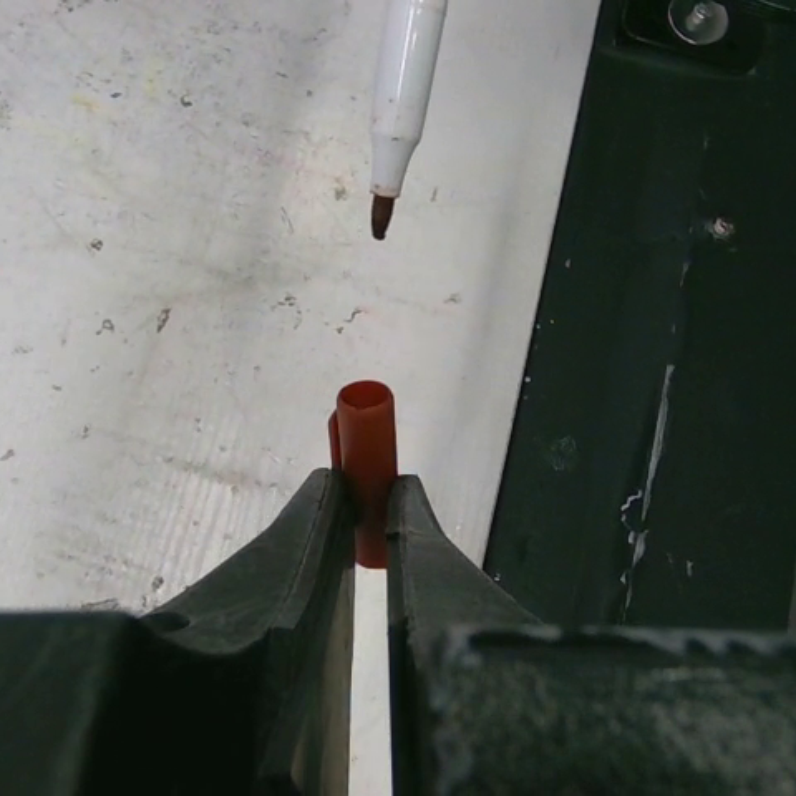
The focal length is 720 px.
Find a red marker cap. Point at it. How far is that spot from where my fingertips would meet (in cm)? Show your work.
Where the fingertips would meet: pixel (369, 488), depth ~ 14.9 cm
Red marker cap: pixel (364, 445), depth ~ 13.4 cm
Ahead = object depth - fingertip depth = 13.4 - 14.9 = -1.5 cm
Right of the fingertips ~ 0.0 cm
Down from the fingertips ~ -1.0 cm
Total distance = sqrt(ahead**2 + right**2 + down**2) = sqrt((-1.5)**2 + 0.0**2 + (-1.0)**2) = 1.8 cm
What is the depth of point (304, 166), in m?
0.324
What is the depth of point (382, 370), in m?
0.311
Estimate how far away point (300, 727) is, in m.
0.068
